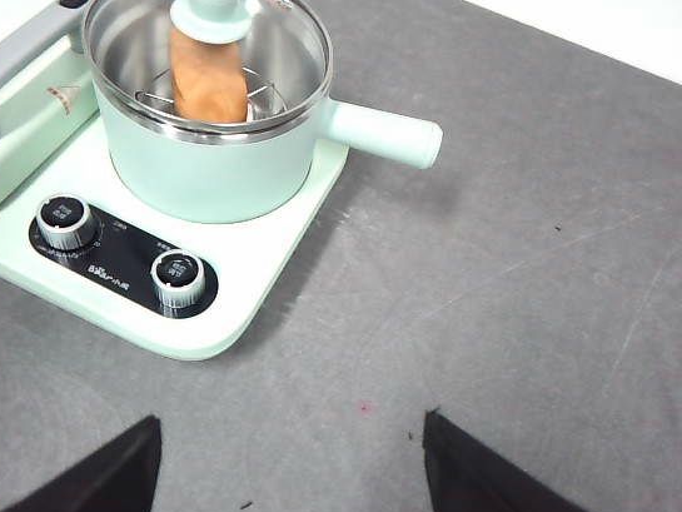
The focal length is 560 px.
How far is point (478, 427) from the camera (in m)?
0.411
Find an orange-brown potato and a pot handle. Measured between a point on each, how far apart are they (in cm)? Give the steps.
Orange-brown potato: pixel (210, 92), depth ≈ 36.4 cm
Pot handle: pixel (404, 139), depth ≈ 38.1 cm
Gap in the image plane ≈ 13.1 cm
Depth gap = 38.1 - 36.4 = 1.7 cm
Total distance = √(gap in the image plane² + depth gap²) = √(13.1² + 1.7²) = 13.2 cm
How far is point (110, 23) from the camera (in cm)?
36.6
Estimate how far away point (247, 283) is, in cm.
38.2
